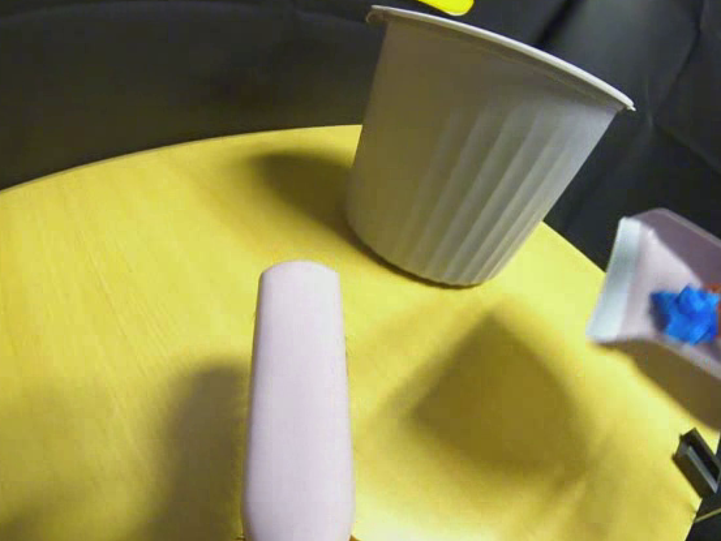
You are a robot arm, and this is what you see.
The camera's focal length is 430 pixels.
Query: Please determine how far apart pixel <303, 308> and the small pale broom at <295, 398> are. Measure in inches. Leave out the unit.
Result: 1.6
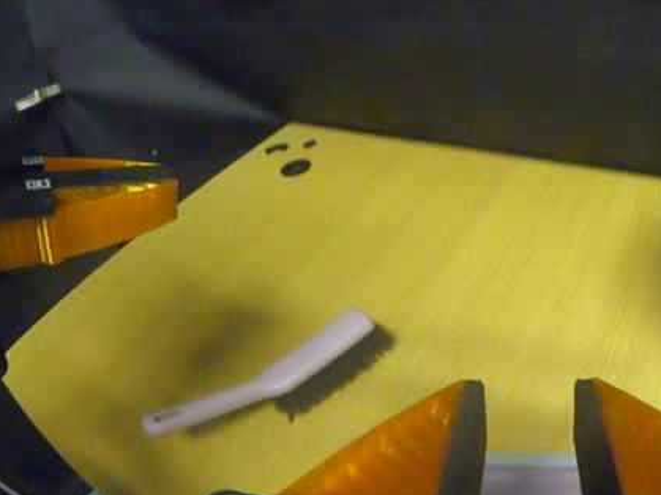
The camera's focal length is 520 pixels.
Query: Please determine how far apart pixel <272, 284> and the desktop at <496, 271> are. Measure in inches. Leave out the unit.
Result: 10.0
